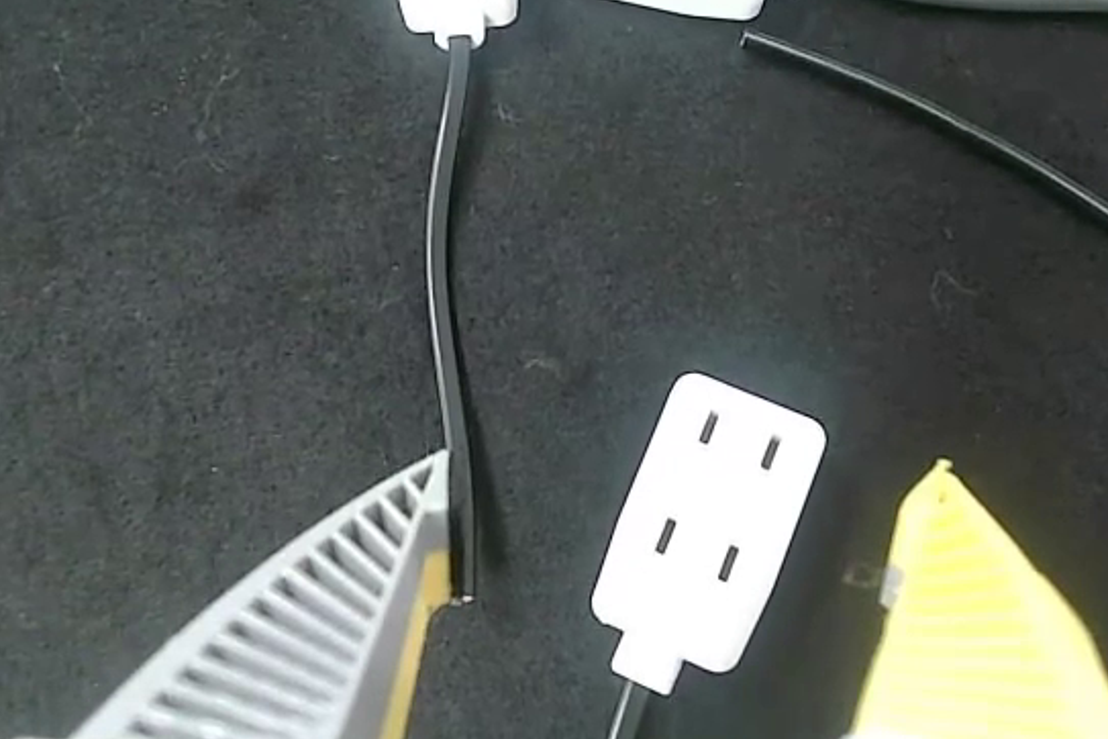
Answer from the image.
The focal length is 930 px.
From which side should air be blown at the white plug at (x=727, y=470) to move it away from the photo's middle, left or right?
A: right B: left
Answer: B
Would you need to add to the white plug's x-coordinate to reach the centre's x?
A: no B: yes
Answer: A
